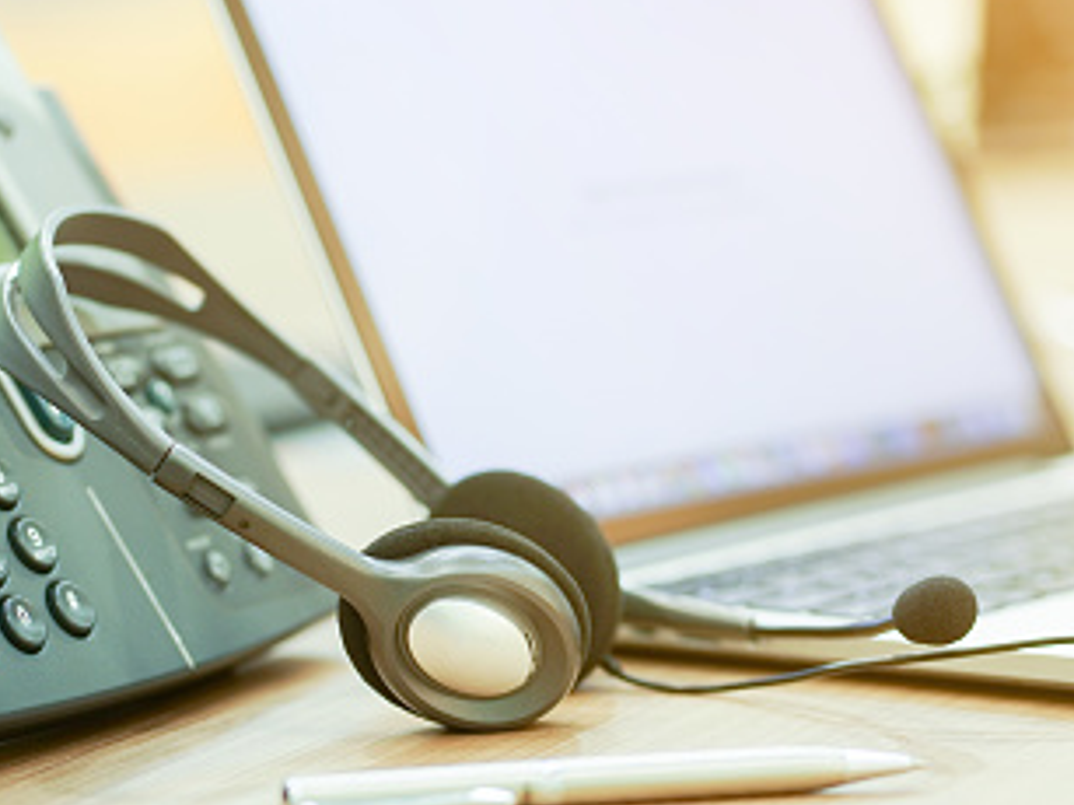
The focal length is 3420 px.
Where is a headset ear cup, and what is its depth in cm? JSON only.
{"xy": [453, 537], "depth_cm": 78.0}
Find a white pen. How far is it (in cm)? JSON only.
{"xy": [571, 782], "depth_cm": 72.1}
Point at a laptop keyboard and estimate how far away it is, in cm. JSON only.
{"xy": [1019, 551], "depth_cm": 94.0}
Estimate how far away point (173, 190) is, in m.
1.346
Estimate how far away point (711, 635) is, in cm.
84.8
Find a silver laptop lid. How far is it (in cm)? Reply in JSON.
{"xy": [620, 180], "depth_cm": 103.0}
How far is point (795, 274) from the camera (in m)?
1.065
